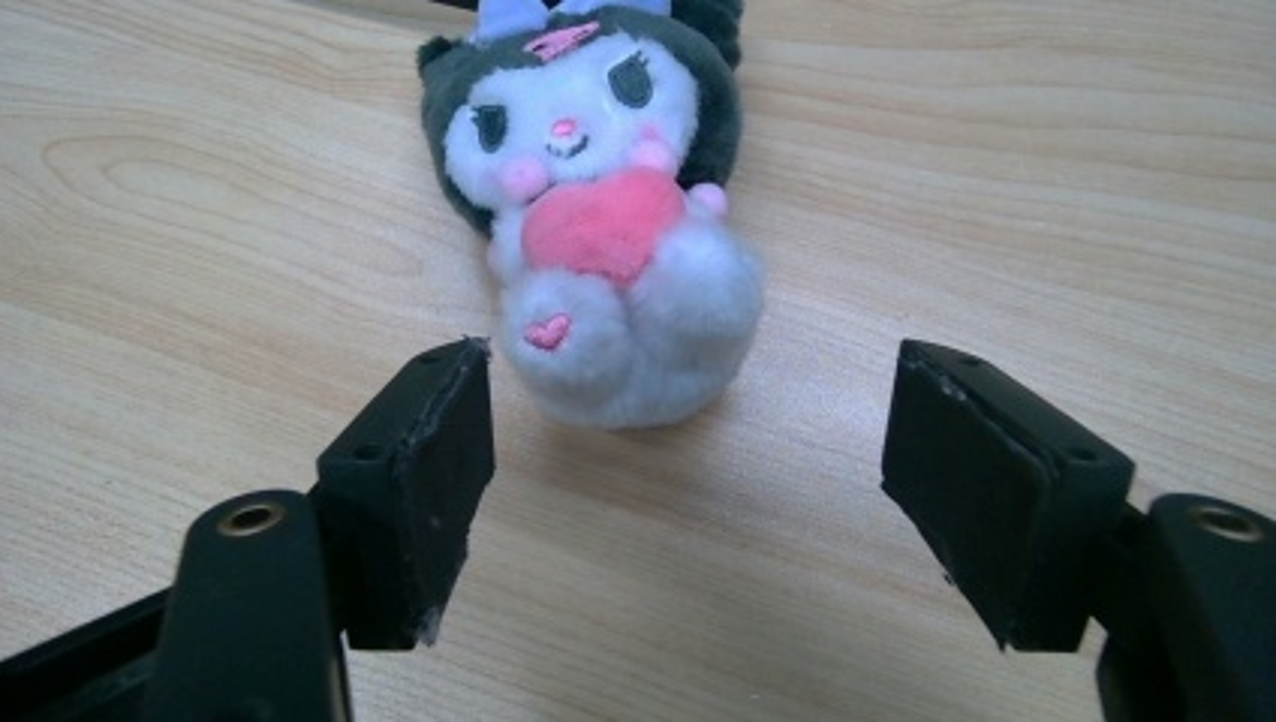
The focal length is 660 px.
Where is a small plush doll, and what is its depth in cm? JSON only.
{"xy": [612, 227], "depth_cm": 11.6}
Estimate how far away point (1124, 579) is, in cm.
6.6
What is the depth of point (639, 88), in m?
0.13
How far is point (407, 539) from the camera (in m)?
0.07
